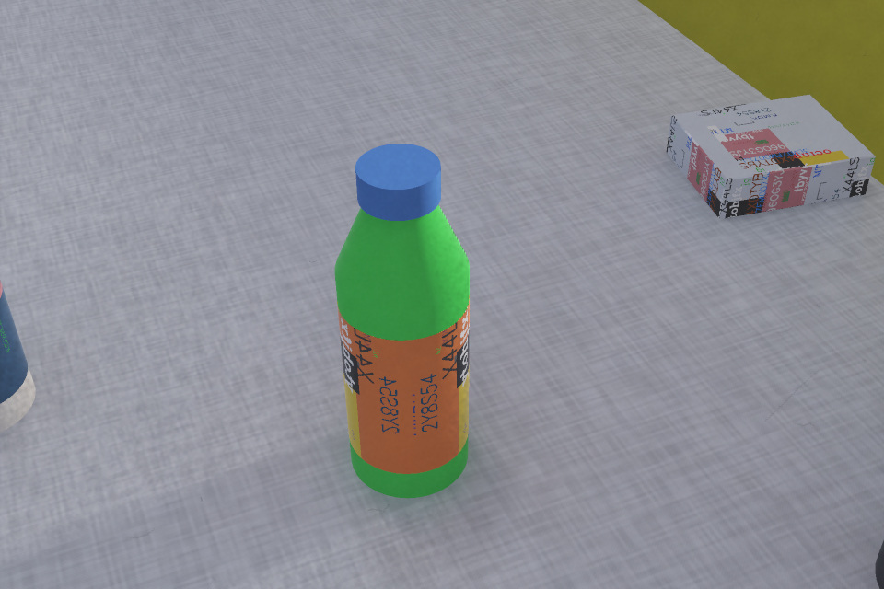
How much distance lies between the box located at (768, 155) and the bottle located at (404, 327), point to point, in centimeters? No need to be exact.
30
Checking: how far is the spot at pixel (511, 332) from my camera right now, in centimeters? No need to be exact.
55
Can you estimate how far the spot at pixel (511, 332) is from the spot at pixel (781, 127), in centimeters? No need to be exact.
22
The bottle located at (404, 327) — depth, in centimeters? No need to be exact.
41
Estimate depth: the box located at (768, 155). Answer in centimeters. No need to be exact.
62
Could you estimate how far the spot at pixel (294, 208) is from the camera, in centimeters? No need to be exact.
63
